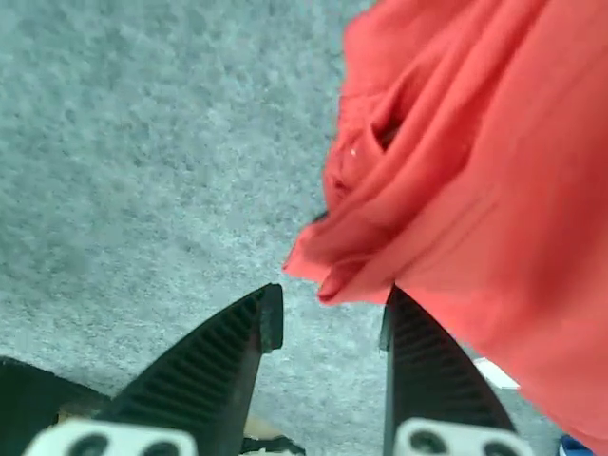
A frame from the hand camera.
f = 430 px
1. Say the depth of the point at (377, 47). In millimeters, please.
105
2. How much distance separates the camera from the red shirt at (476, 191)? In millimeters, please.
124
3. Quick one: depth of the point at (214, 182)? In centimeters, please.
13.6
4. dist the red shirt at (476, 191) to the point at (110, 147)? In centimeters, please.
11.0
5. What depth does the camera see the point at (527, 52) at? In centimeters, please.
10.0
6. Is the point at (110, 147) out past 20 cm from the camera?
nope
